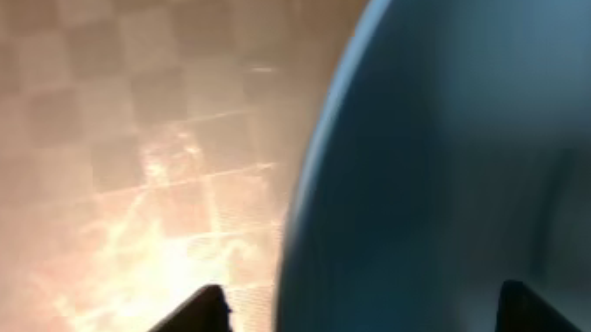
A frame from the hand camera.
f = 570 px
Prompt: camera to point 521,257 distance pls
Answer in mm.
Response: around 109 mm

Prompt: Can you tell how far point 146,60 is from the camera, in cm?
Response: around 12.4 cm

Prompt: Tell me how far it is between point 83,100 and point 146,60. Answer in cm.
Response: around 1.7 cm

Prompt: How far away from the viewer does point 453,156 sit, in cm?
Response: around 10.6 cm

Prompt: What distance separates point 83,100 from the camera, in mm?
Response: around 128 mm

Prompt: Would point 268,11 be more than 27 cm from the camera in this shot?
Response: no

